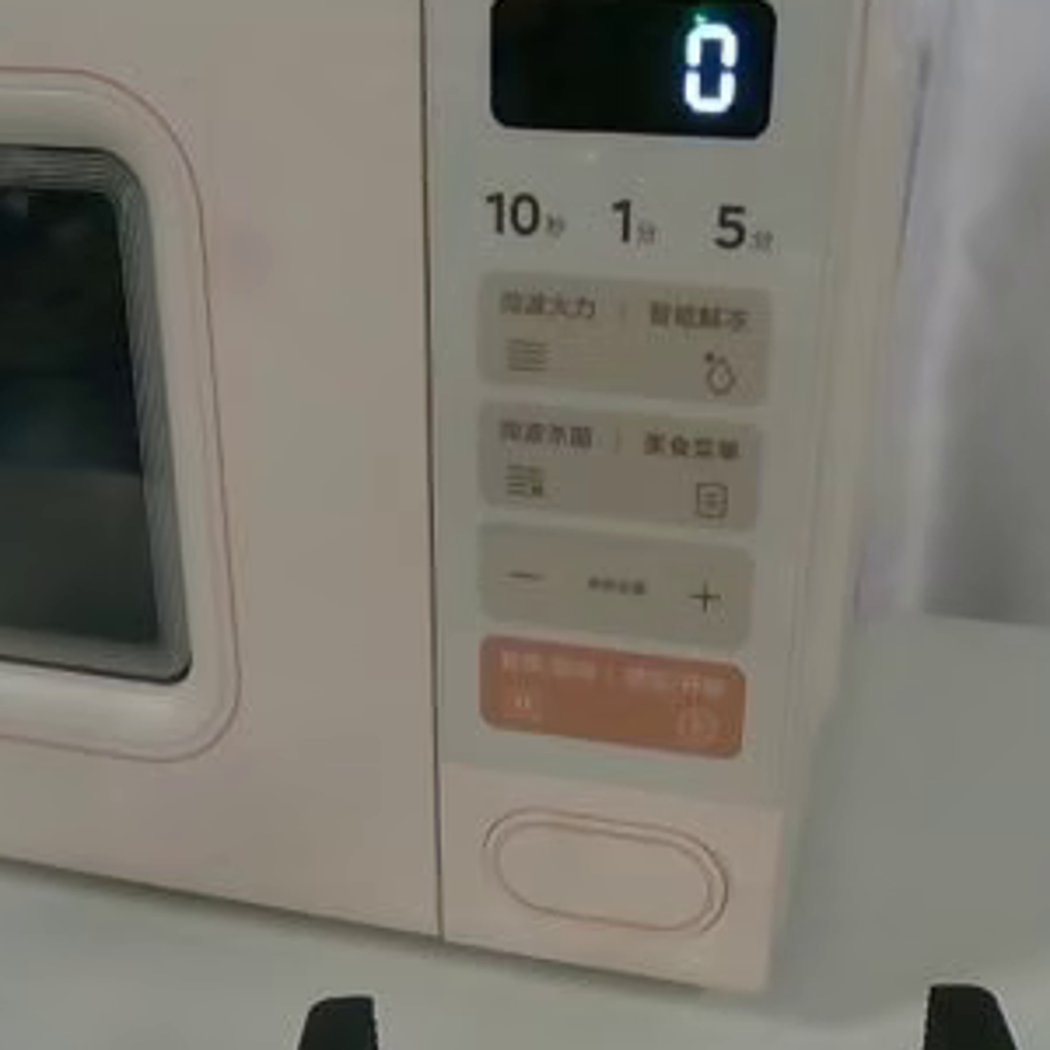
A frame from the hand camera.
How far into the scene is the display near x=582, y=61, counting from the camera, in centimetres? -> 25.1 centimetres
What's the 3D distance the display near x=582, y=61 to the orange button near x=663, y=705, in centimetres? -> 13.2 centimetres
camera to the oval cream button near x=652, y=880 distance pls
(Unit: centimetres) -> 31.8 centimetres
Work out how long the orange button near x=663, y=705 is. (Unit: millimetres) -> 59 millimetres
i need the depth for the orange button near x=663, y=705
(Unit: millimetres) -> 299 millimetres
